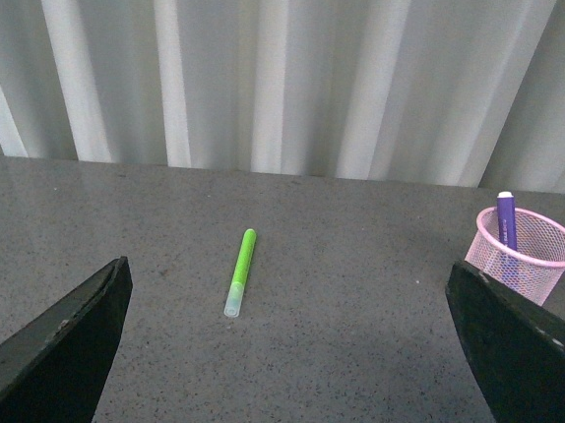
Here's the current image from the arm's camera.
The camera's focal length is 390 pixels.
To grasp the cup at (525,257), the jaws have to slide right.
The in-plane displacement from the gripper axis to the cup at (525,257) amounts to 24.7 centimetres right and 16.3 centimetres down.
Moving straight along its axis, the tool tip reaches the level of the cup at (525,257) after 20.5 centimetres.
